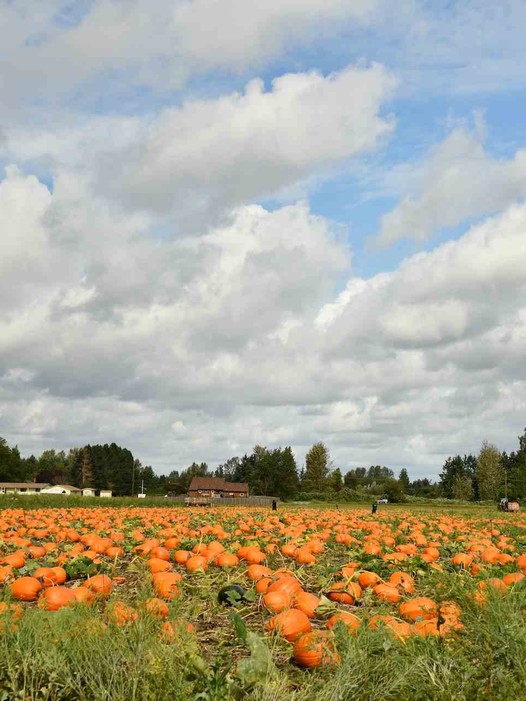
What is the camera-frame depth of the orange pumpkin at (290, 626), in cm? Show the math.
Edge pixels: (270, 630), (302, 611)
True size parallel to the image plane ≈ 32.3 cm
Size in pixels = √((302 - 270)² + (630 - 611)²) = 37 px
Focal length ≈ 730 px
Depth = focal length × true size / size in pixels = 730 × 32.3 / 37 = 637.3 cm
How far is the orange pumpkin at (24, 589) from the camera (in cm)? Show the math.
Edge pixels: (9, 587), (42, 587)
True size parallel to the image plane ≈ 35.9 cm
Size in pixels = 42 - 9 = 33 px
Depth = focal length × true size / size in pixels = 730 × 35.9 / 33 = 794.2 cm
